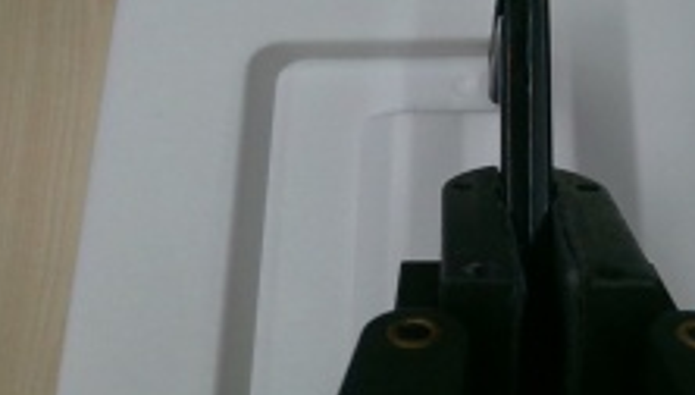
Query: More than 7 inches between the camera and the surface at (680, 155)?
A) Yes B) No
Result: B) No
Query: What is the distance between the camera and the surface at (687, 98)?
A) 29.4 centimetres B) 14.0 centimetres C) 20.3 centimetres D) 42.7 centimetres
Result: B) 14.0 centimetres
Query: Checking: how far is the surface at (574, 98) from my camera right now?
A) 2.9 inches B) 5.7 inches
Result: B) 5.7 inches
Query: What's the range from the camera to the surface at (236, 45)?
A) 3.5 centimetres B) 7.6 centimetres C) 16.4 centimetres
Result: C) 16.4 centimetres
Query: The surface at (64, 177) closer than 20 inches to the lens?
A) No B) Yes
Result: B) Yes
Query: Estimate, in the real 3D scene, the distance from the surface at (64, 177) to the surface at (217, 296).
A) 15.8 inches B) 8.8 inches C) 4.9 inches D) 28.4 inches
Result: B) 8.8 inches
